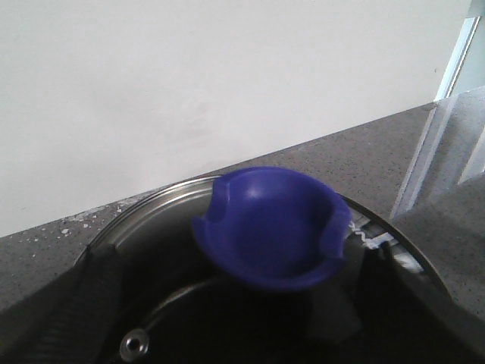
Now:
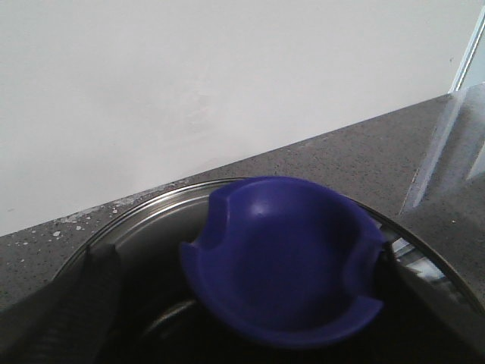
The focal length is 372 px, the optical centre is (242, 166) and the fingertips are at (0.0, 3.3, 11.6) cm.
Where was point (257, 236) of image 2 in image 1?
[252, 214]
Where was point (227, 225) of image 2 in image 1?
[228, 205]
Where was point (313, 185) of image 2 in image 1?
[298, 174]
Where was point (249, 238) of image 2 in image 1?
[245, 215]
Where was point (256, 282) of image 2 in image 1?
[249, 248]
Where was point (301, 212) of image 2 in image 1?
[286, 196]
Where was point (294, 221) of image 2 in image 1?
[281, 203]
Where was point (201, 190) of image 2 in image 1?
[202, 184]
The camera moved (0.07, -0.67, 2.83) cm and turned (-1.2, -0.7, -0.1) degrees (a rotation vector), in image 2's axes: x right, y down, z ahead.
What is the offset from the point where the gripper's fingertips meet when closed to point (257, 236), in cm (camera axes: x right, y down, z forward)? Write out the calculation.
Match in image 1: (252, 214)
Lens distortion: small
Without the rotation = (252, 214) rotated by (1.2, 0.7, 0.1) degrees = (256, 206)
Parallax in y = 206 - 236 = -30 px
Pixels from centre = 206 - 166 = 40 px
Depth = (focal length * move down - pixels from centre * move ahead) / parallax = (372 * (-0.67) - 40 * 2.83) / (-30) = (-249.24 - 113.2) / (-30) = -362.44 / (-30) = 12.1 cm
Right of the camera = (x - centre x) * depth / focal length = (257 - 242) * 12.1 / 372 = 0.5 cm
Down from the camera = (y - centre y) * depth / focal length = (236 - 166) * 12.1 / 372 = 2.3 cm
From the fingertips = (right, down, depth) - fingertips = (0.5, 2.3, 12.1) - (0.0, 3.3, 11.6) = (0.5, -1.0, 0.5) cm
Between the fingers? maybe
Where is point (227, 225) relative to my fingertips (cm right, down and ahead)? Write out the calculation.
Match in image 1: (228, 205)
Lens distortion: small
Without the rotation = (228, 205) rotated by (1.2, 0.7, 0.1) degrees = (233, 197)
Parallax in y = 197 - 225 = -28 px
Pixels from centre = 197 - 166 = 31 px
Depth = (focal length * move down - pixels from centre * move ahead) / parallax = (372 * (-0.67) - 31 * 2.83) / (-28) = (-249.24 - 87.73) / (-28) = -336.97 / (-28) = 12.0 cm
Right of the camera = (x - centre x) * depth / focal length = (227 - 242) * 12.0 / 372 = -0.5 cm
Down from the camera = (y - centre y) * depth / focal length = (225 - 166) * 12.0 / 372 = 1.9 cm
From the fingertips = (right, down, depth) - fingertips = (-0.5, 1.9, 12.0) - (0.0, 3.3, 11.6) = (-0.5, -1.4, 0.4) cm
Between the fingers? maybe
